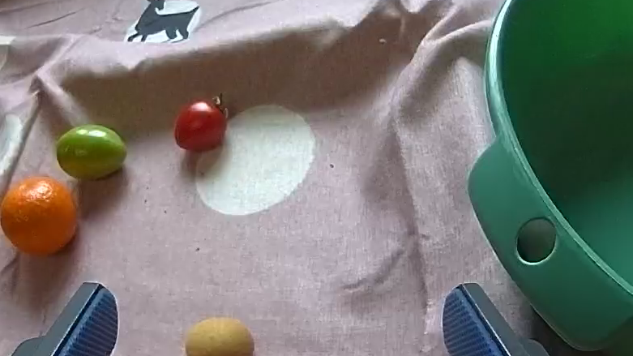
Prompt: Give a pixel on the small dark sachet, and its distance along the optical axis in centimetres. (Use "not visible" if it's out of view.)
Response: not visible

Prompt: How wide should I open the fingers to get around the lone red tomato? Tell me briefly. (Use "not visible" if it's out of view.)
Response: Around 3.0 cm, I'd say.

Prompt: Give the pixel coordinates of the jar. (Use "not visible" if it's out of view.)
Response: not visible

